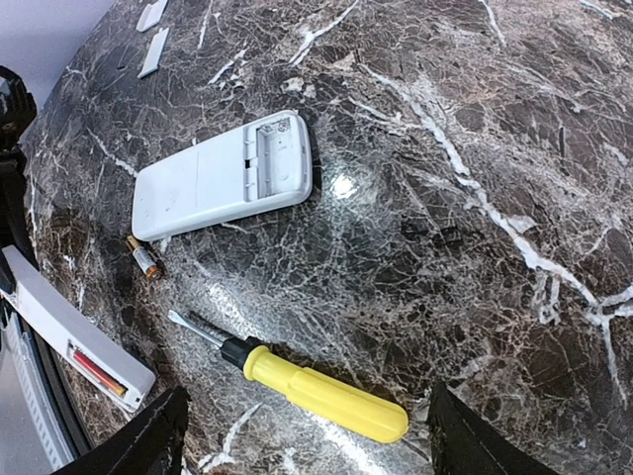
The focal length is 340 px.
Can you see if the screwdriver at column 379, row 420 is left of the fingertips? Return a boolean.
False
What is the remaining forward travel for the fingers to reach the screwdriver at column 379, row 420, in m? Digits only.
0.02
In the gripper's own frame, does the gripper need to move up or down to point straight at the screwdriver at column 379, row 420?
down
